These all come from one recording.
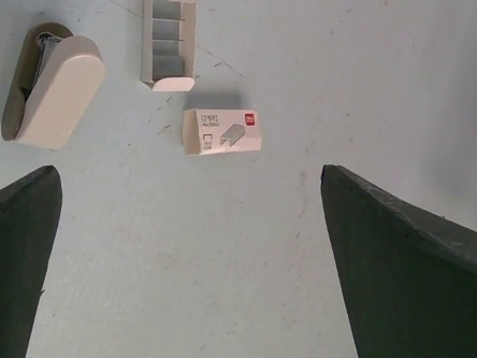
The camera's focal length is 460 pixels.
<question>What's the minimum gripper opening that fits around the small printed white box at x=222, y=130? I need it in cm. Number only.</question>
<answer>2.9</answer>
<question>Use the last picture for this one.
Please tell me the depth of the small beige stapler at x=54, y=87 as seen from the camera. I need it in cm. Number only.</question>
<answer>20.7</answer>
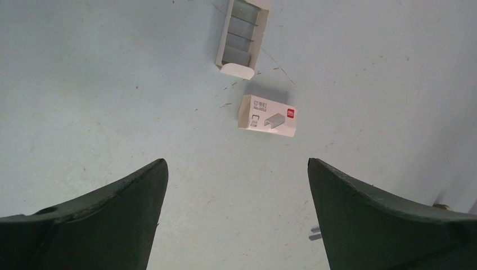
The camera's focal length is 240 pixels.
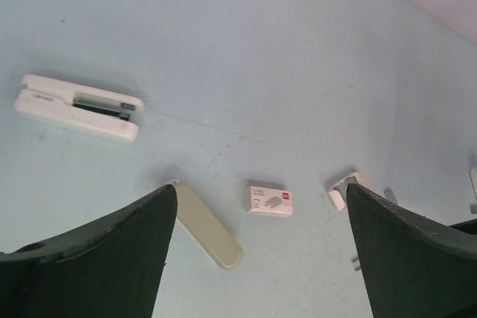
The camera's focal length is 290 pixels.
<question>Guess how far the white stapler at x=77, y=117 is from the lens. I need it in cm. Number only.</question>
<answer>27.4</answer>
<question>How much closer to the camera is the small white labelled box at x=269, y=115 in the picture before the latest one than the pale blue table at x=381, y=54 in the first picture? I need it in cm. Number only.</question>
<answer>23.0</answer>
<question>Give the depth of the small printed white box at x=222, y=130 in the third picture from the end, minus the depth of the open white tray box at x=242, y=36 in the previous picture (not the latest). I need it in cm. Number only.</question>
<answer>11.0</answer>
